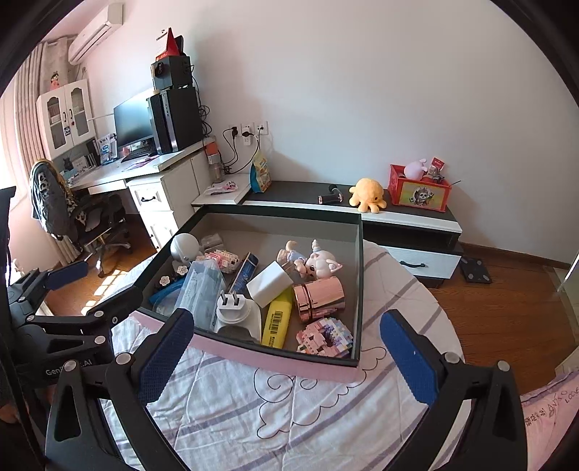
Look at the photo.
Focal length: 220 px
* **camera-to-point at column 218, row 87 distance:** 1.06 m
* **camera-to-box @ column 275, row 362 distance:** 0.19 m
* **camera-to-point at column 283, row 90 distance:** 1.02 m
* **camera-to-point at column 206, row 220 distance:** 0.40 m
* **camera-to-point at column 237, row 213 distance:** 0.39 m
